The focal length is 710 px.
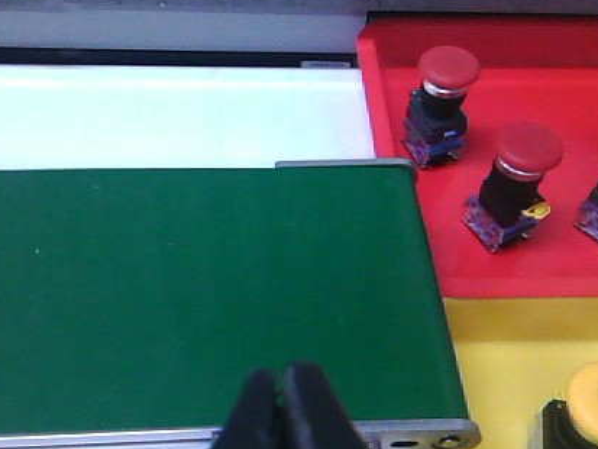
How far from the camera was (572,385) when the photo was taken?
0.31 metres

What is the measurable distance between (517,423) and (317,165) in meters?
0.17

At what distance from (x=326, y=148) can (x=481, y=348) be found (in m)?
0.18

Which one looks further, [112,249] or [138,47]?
[138,47]

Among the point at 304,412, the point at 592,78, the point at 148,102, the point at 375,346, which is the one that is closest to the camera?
the point at 304,412

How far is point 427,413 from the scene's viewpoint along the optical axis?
0.996ft

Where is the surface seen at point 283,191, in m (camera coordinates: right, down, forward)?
(-0.009, -0.017, 0.379)

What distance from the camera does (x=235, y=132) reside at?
0.51 metres

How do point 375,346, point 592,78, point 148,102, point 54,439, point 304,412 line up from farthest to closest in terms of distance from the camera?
point 592,78
point 148,102
point 375,346
point 54,439
point 304,412

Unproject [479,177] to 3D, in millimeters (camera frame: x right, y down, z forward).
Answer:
(122, -32, 486)

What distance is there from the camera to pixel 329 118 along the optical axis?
1.707 feet

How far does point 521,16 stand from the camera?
0.53m

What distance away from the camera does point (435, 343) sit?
32.6 cm

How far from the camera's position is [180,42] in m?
0.54

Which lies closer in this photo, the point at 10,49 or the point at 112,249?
the point at 112,249

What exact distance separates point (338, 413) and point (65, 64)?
505mm

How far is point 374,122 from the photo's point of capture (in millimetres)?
471

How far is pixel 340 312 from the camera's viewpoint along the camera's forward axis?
335mm

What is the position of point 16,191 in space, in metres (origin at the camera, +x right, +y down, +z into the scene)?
(-0.146, -0.017, 0.367)

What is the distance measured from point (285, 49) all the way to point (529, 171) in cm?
23.5

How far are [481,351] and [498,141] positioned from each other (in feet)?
0.39

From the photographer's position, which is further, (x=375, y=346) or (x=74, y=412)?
(x=375, y=346)

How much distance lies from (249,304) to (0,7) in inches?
12.09
